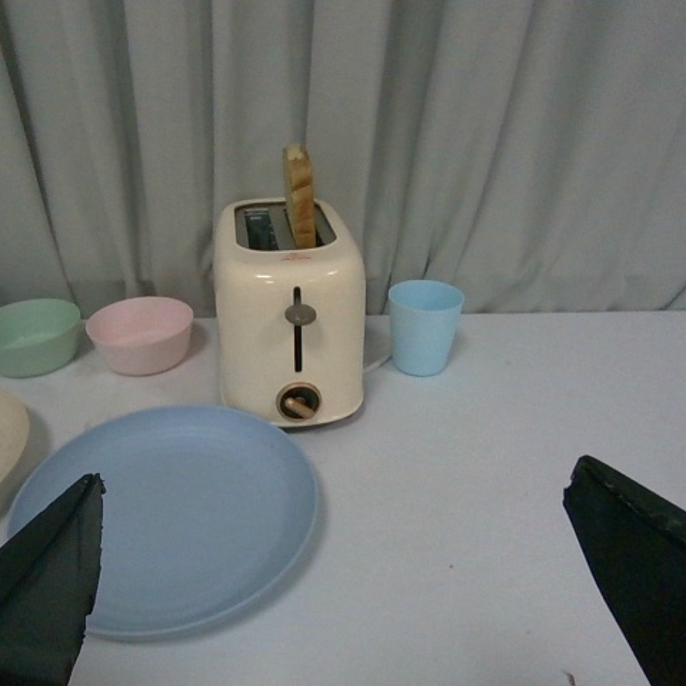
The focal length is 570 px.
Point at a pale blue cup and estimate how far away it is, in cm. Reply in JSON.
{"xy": [429, 325], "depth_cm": 56.2}
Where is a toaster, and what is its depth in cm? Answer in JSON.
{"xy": [289, 303], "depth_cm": 45.4}
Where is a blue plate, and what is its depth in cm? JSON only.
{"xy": [213, 493], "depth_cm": 45.5}
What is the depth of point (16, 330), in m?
0.667
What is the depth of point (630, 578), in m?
0.084
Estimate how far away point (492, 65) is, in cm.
54.0
